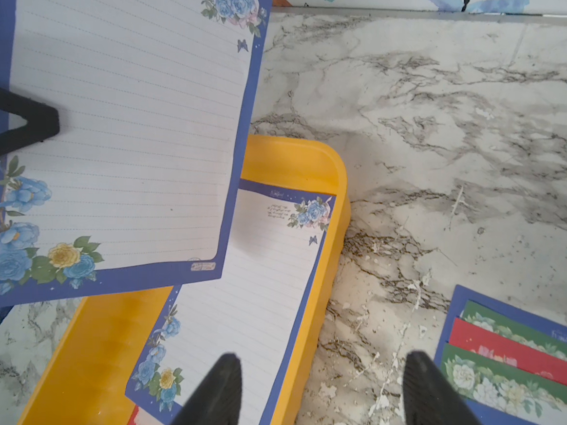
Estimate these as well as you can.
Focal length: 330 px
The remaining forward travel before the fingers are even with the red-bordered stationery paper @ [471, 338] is 122 mm.
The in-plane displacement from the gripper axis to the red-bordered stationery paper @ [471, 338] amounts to 125 mm right and 130 mm down.
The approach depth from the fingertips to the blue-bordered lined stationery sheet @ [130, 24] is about 139 mm.
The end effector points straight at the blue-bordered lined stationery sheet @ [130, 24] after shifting 104 mm left and 82 mm up.
